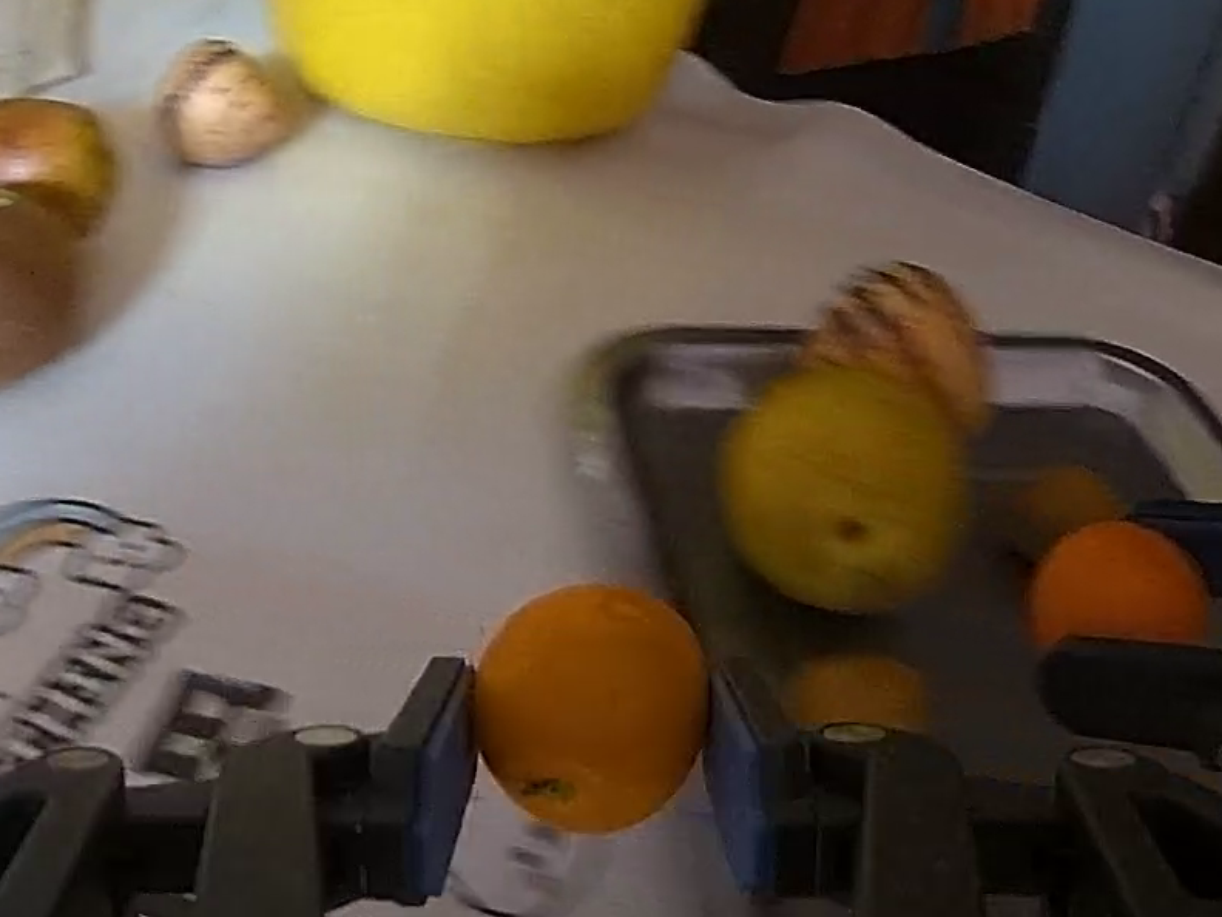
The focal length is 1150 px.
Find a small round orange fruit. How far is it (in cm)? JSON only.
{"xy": [590, 687], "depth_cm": 13.7}
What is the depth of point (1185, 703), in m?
0.156
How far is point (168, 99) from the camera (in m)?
0.377
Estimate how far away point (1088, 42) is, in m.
1.638
